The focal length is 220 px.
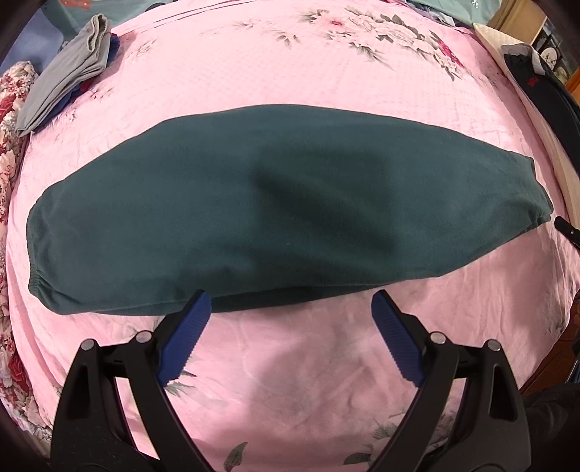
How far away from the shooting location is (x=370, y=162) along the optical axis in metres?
0.155

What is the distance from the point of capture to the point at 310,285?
0.476ft

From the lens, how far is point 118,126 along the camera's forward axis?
18.1cm

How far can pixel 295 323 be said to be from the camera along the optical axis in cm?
14.1

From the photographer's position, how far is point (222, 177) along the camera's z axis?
156 mm

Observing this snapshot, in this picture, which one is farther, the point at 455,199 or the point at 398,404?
the point at 455,199

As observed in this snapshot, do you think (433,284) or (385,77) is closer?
(433,284)

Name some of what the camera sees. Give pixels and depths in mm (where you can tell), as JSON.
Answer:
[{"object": "pink flowered bedsheet", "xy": [290, 381], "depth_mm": 129}, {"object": "dark garment", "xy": [537, 87]}, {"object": "red floral quilt", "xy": [11, 120]}]

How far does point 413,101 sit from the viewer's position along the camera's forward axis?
0.197m

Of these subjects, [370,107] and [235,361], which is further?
[370,107]

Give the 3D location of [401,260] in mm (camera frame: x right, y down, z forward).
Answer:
(82, 22, 149)

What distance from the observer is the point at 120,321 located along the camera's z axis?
13.6cm

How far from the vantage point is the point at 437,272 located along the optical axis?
0.147m

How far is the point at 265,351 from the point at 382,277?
0.096 meters

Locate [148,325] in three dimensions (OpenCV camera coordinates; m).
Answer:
(-0.109, 0.073, 0.137)

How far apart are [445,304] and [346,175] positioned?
13.1 cm

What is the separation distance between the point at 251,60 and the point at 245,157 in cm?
15.5

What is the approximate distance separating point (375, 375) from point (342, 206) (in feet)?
0.418
